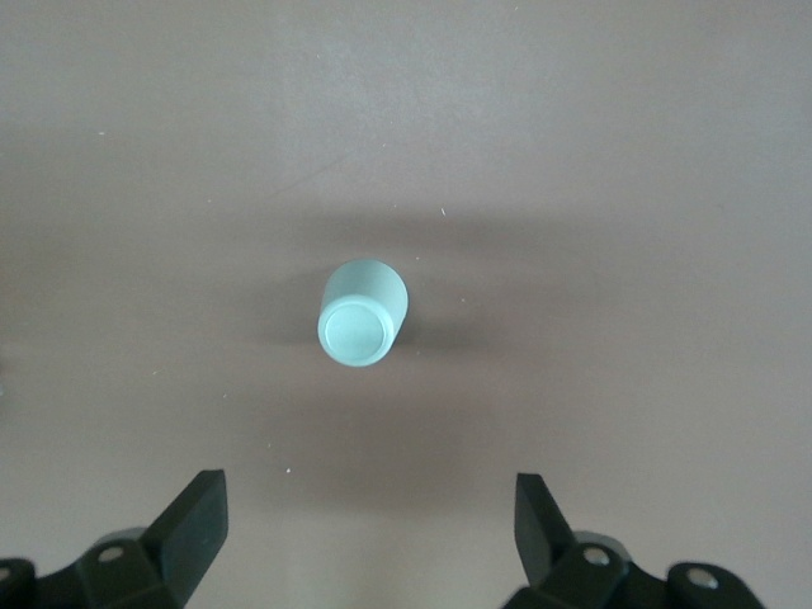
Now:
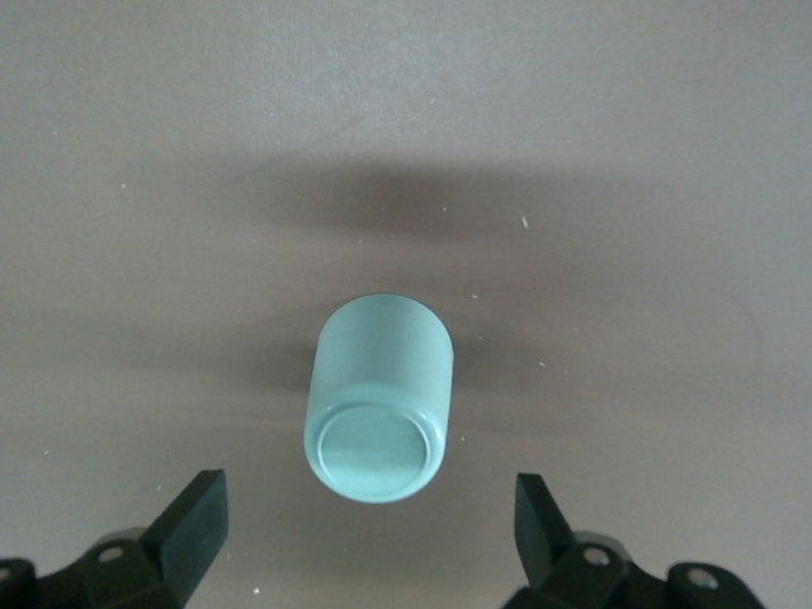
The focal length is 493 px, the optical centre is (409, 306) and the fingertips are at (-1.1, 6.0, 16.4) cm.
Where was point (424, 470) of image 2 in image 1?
[383, 342]
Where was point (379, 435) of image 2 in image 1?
[358, 323]
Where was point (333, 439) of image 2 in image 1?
[333, 327]
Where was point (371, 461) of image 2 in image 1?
[354, 338]
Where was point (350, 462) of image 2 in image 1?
[343, 339]
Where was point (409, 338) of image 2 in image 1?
[378, 277]
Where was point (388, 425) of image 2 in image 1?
[363, 317]
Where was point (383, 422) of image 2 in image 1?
[360, 315]
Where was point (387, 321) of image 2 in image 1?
[365, 269]
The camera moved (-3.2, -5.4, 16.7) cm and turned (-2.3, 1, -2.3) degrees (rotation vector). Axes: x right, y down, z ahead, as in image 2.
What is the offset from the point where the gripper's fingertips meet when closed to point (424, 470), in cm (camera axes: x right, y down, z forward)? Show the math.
Match in image 1: (383, 342)
Lens distortion: small
Corrected for the turn = (383, 342) rotated by (2.3, -1, 2.3) degrees = (373, 321)
Shift in y = 321 - 470 = -149 px
Pixels from centre = 321 - 306 = 15 px
Depth = (focal length * move down - pixels from centre * move ahead) / shift = (493 * (-5.4) - 15 * 16.7) / (-149) = (-2662.2 - 250.5) / (-149) = -2912.7 / (-149) = 19.5 cm
Right of the camera = (x - centre x) * depth / focal length = (424 - 409) * 19.5 / 493 = 0.6 cm
Down from the camera = (y - centre y) * depth / focal length = (470 - 306) * 19.5 / 493 = 6.5 cm
From the fingertips = (right, down, depth) - fingertips = (0.6, 6.5, 19.5) - (-1.1, 6.0, 16.4) = (1.7, 0.5, 3.1) cm
Between the fingers? no
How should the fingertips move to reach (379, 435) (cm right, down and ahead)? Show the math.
Match in image 1: (358, 323)
Lens distortion: small
Corrected for the turn = (358, 323) rotated by (2.3, -1, 2.3) degrees = (349, 301)
Shift in y = 301 - 435 = -134 px
Pixels from centre = 301 - 306 = -5 px
Depth = (focal length * move down - pixels from centre * move ahead) / shift = (493 * (-5.4) - (-5) * 16.7) / (-134) = (-2662.2 - (-83.5)) / (-134) = -2578.7 / (-134) = 19.2 cm
Right of the camera = (x - centre x) * depth / focal length = (379 - 409) * 19.2 / 493 = -1.2 cm
Down from the camera = (y - centre y) * depth / focal length = (435 - 306) * 19.2 / 493 = 5.0 cm
From the fingertips = (right, down, depth) - fingertips = (-1.2, 5.0, 19.2) - (-1.1, 6.0, 16.4) = (-0.1, -1.0, 2.8) cm
Between the fingers? no
